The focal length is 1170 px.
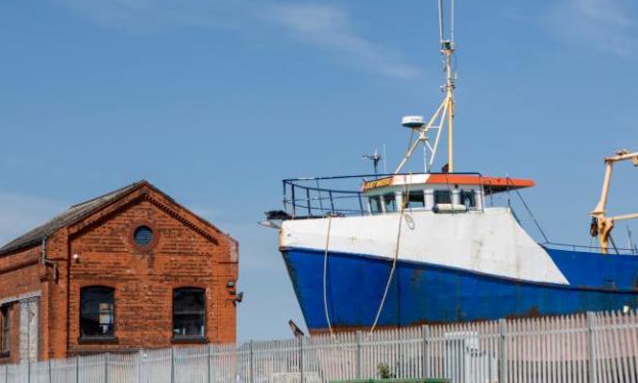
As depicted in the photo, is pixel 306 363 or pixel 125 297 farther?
pixel 125 297

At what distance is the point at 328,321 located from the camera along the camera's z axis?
32591 mm

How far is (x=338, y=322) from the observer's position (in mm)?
32403

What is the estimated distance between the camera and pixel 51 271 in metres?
42.3

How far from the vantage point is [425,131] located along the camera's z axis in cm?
3617

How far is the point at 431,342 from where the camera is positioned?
18.9 m

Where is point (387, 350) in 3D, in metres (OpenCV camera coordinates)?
(1.16, 2.70, 19.82)

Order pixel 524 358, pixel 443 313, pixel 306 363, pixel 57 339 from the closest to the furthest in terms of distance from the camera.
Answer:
pixel 524 358 < pixel 306 363 < pixel 443 313 < pixel 57 339

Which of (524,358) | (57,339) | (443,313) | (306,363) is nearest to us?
(524,358)

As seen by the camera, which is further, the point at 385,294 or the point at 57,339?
the point at 57,339

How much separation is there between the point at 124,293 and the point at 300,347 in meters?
23.0

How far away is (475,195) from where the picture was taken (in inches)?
1316

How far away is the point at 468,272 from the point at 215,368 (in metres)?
10.0

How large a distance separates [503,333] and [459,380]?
122 centimetres

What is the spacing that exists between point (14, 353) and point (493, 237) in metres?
21.3

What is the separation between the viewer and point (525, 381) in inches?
676

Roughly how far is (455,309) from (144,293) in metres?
15.9

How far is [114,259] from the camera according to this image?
1725 inches

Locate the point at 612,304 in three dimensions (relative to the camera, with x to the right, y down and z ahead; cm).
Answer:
(838, 323, 3329)

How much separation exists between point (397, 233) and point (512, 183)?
4187 millimetres

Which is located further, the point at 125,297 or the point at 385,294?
the point at 125,297

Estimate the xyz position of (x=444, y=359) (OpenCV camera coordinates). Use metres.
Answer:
(2.01, 2.68, 18.61)

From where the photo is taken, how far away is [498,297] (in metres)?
32.1
